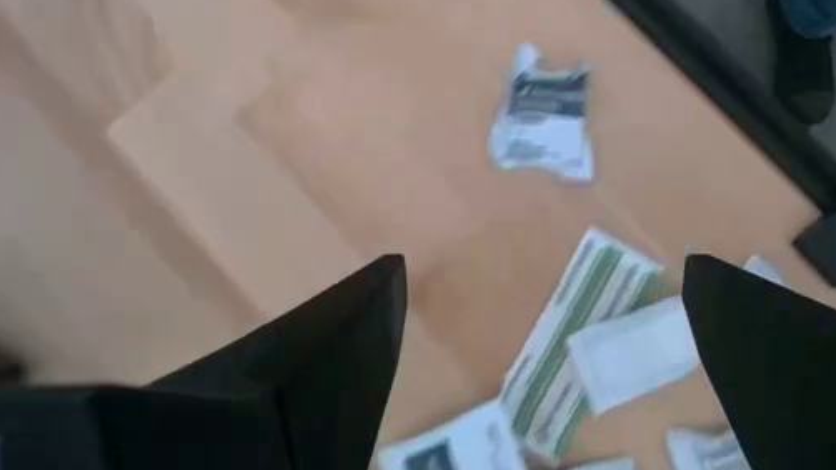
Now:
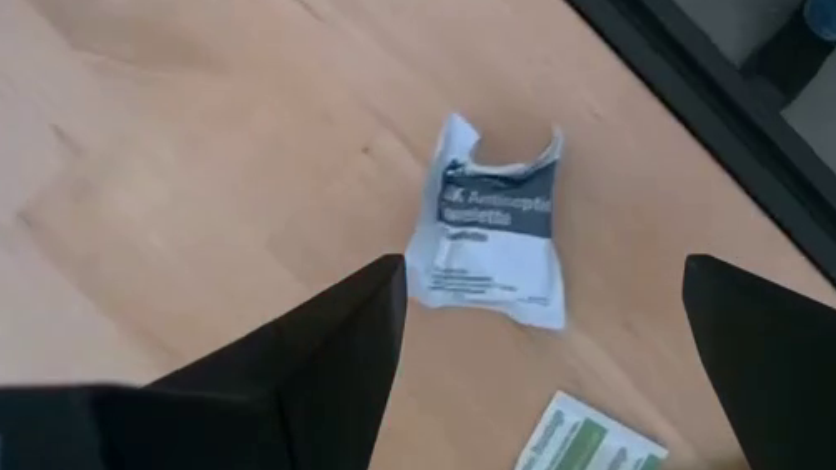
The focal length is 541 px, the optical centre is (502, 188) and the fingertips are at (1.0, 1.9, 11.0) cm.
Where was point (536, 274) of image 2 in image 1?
[574, 145]
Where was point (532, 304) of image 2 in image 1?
[571, 165]
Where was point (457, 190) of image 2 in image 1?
[524, 88]
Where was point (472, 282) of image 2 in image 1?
[533, 149]
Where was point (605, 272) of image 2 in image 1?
[618, 148]
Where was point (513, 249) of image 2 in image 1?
[559, 128]
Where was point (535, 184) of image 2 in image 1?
[574, 86]
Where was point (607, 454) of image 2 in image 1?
[623, 269]
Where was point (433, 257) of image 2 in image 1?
[508, 135]
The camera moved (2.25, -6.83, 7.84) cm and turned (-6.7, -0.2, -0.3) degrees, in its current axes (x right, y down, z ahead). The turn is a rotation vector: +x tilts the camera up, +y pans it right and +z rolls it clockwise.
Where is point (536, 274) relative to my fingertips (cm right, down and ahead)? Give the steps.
Match in image 1: (574, 145)
Lens distortion: small
Corrected for the turn = (574, 145) rotated by (6.7, 0.2, 0.3) degrees = (578, 81)
Disparity in y = 81 − 274 = -193 px
Pixels from centre = 81 − 188 = -107 px
Depth = (focal length × move down − pixels from centre × move ahead) ÷ disparity = (541 × (-6.83) − (-107) × 7.84) ÷ (-193) = (-3695.03 − (-838.88)) ÷ (-193) = -2856.15 ÷ (-193) = 14.8 cm
Right of the camera = (x − centre x) × depth ÷ focal length = (536 − 502) × 14.8 ÷ 541 = 0.9 cm
Down from the camera = (y − centre y) × depth ÷ focal length = (274 − 188) × 14.8 ÷ 541 = 2.4 cm
Offset = (right, down, depth) − fingertips = (0.9, 2.4, 14.8) − (1.0, 1.9, 11.0) = (-0.1, 0.5, 3.8) cm
Between the fingers? no
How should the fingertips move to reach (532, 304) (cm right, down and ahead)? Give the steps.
Match in image 1: (571, 165)
Lens distortion: small
Corrected for the turn = (571, 165) rotated by (6.7, 0.2, 0.3) degrees = (574, 101)
Disparity in y = 101 − 304 = -203 px
Pixels from centre = 101 − 188 = -87 px
Depth = (focal length × move down − pixels from centre × move ahead) ÷ disparity = (541 × (-6.83) − (-87) × 7.84) ÷ (-203) = (-3695.03 − (-682.08)) ÷ (-203) = -3012.95 ÷ (-203) = 14.8 cm
Right of the camera = (x − centre x) × depth ÷ focal length = (532 − 502) × 14.8 ÷ 541 = 0.8 cm
Down from the camera = (y − centre y) × depth ÷ focal length = (304 − 188) × 14.8 ÷ 541 = 3.2 cm
Offset = (right, down, depth) − fingertips = (0.8, 3.2, 14.8) − (1.0, 1.9, 11.0) = (-0.2, 1.3, 3.8) cm
Between the fingers? no
